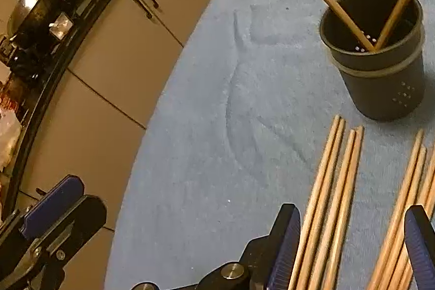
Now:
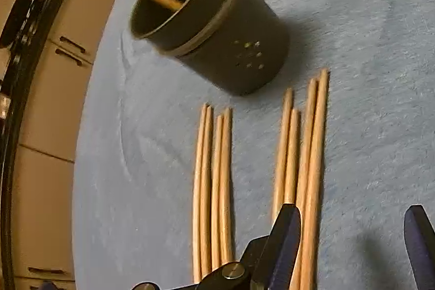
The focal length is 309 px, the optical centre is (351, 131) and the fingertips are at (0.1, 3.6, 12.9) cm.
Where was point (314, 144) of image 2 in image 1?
out of view
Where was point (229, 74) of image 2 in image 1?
[376, 101]
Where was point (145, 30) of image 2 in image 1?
[337, 45]
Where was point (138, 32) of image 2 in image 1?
[330, 44]
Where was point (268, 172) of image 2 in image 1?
[391, 188]
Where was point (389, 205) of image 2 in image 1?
out of view
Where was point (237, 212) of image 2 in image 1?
[353, 213]
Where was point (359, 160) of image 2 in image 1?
out of view
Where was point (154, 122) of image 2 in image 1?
[274, 113]
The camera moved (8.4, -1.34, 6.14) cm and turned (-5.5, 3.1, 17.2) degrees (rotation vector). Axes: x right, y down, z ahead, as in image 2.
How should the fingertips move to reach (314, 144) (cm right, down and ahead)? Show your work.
Same point in image 1: out of view, so can't triangulate
Depth by eye ≈ 19.1 cm
Right of the camera = (x - centre x) × depth / focal length = (314 - 351) × 19.1 / 309 = -2.3 cm
Down from the camera = (y - centre y) × depth / focal length = (144 - 131) × 19.1 / 309 = 0.8 cm
From the fingertips = (right, down, depth) - fingertips = (-2.3, 0.8, 19.1) - (0.1, 3.6, 12.9) = (-2.4, -2.8, 6.2) cm
Would the fingertips close on that exact spot? no
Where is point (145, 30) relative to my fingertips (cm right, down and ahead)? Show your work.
Same point in image 1: (337, 45)
Lens distortion: too large to triangulate
Depth by eye ≈ 15.8 cm
Right of the camera ≈ -13.2 cm
Down from the camera ≈ -6.5 cm
From the fingertips = (right, down, depth) - fingertips = (-13.2, -6.5, 15.8) - (0.1, 3.6, 12.9) = (-13.3, -10.1, 2.9) cm
Would the fingertips close on that exact spot? no
